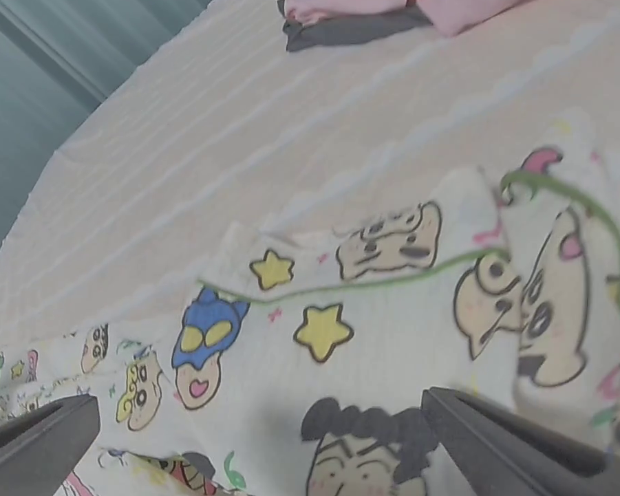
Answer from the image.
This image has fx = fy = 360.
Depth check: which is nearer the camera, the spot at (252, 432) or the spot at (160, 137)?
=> The spot at (252, 432).
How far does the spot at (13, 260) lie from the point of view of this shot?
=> 65.1 centimetres.
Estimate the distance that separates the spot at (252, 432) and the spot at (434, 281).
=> 8.4 centimetres.
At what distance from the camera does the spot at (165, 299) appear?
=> 23.7 centimetres.
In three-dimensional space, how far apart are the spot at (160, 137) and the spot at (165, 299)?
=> 30.7 centimetres.
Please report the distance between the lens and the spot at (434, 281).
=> 12.5 centimetres.
